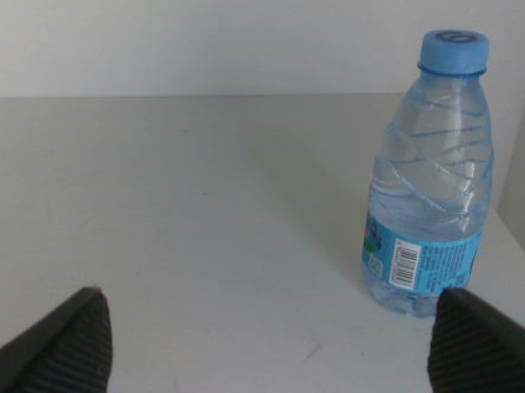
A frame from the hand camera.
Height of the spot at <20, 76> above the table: 1.5 in
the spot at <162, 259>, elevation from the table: 0.0 in
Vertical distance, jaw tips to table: 5.8 in
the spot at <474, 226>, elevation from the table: 2.8 in
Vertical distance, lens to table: 9.3 in
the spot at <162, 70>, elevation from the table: 1.6 in
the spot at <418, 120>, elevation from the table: 5.0 in
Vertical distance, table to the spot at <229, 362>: 0.0 in
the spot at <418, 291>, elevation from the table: 1.2 in
